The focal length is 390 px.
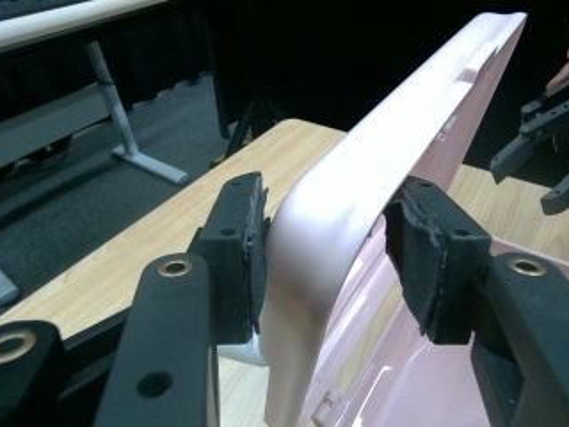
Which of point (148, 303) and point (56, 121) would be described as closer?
point (148, 303)

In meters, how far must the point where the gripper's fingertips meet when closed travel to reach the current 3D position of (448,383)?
0.293

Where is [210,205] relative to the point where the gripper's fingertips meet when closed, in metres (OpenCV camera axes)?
(-0.119, -0.019, 0.446)

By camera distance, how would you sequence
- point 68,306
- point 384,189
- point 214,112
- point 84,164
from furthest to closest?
point 214,112 → point 84,164 → point 68,306 → point 384,189

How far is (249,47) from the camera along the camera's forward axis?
4.584ft

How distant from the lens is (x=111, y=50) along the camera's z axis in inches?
82.01

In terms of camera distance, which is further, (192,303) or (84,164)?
(84,164)

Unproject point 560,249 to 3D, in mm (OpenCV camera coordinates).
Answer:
(325, 43, 438)

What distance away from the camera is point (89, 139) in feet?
6.853

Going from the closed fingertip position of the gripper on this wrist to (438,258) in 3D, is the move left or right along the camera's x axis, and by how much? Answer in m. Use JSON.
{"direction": "right", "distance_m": 0.018}

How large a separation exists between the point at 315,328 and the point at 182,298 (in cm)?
3.8

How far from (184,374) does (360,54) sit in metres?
1.266

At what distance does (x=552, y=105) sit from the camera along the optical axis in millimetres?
320

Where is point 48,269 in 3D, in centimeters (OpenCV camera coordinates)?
(-84.0, 20.0, 140.3)

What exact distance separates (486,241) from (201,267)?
0.184 feet

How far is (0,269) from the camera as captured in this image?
1.386 metres

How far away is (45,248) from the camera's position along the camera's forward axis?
1.485m

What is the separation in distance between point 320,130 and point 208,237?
2.116 ft

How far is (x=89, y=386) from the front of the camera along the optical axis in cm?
6.5

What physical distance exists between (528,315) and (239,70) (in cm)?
160.6

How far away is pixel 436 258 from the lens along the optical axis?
0.260ft

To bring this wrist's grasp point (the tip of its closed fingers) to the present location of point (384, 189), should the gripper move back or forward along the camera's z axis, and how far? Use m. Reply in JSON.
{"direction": "back", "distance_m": 0.020}

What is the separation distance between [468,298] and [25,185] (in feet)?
6.938

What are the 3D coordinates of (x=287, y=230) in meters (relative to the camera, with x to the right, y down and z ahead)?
(0.001, 0.004, 0.093)

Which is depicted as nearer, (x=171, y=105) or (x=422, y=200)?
(x=422, y=200)

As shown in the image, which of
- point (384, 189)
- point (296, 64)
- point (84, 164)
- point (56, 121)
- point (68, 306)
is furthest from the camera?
point (84, 164)

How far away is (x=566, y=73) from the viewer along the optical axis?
12.52 inches
